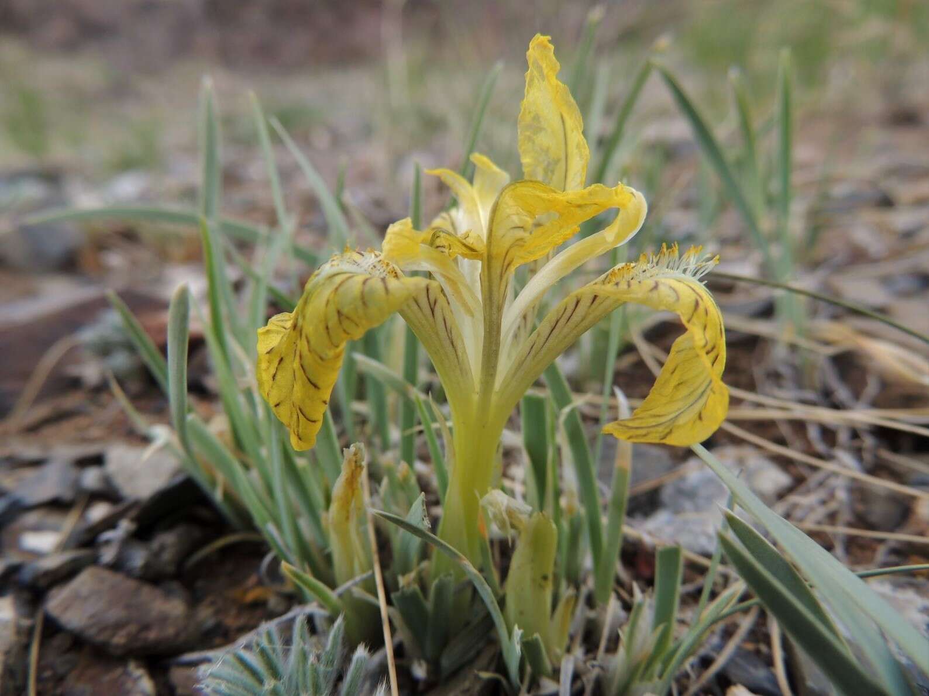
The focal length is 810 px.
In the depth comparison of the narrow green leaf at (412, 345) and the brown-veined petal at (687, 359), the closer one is the brown-veined petal.
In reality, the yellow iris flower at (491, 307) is 49 millimetres wide.
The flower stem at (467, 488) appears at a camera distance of 83 millimetres.
